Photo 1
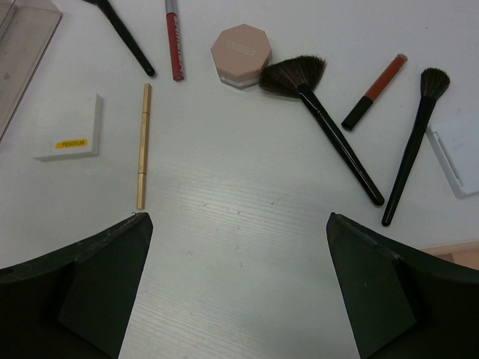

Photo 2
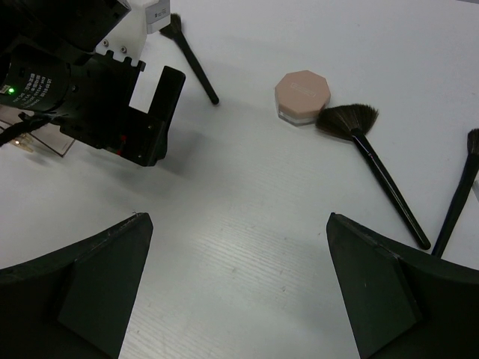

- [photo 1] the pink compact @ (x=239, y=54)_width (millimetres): 63
